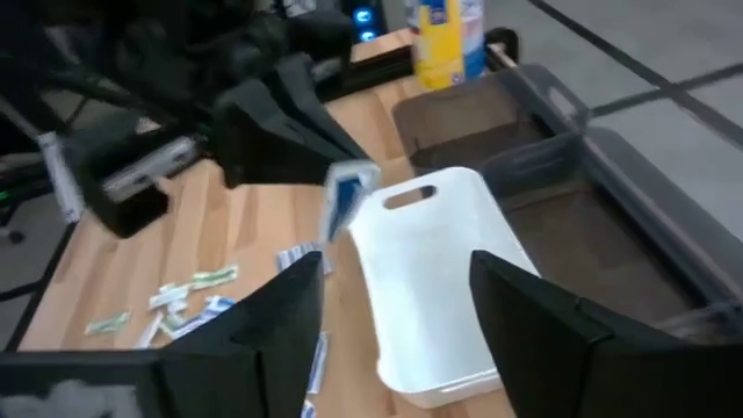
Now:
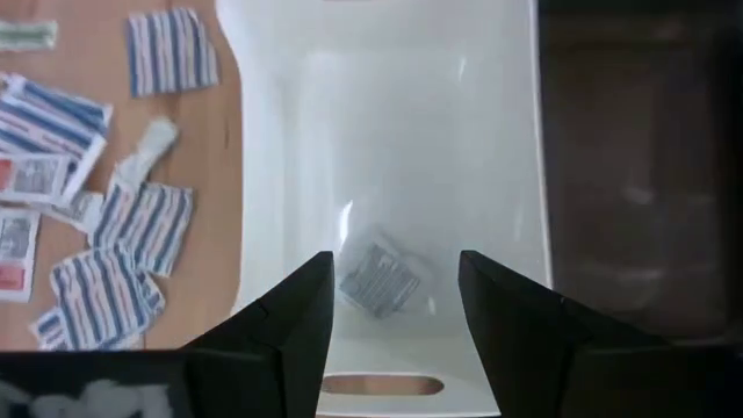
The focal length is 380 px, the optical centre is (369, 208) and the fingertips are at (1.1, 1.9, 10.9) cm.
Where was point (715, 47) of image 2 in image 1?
[593, 189]
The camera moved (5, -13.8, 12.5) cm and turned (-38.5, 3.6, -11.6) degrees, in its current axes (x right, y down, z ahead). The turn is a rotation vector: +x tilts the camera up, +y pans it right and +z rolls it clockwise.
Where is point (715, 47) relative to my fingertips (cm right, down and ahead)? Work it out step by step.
Match in image 1: (593, 189)
Lens distortion: small
Corrected for the turn = (593, 189) rotated by (38.5, -3.6, 11.6) degrees = (643, -52)
Parallax in y = -52 - 47 = -99 px
Pixels from centre = -52 - 208 = -260 px
Depth = (focal length * move down - pixels from centre * move ahead) / parallax = (380 * (-13.8) - (-260) * 12.5) / (-99) = (-5244 - (-3250)) / (-99) = -1994 / (-99) = 20.1 cm
Right of the camera: about 18.6 cm
Down from the camera: about -8.6 cm
Offset = (right, down, depth) - fingertips = (18.6, -8.6, 20.1) - (1.1, 1.9, 10.9) = (17.5, -10.5, 9.2) cm
Is that point where the fingertips would close? no
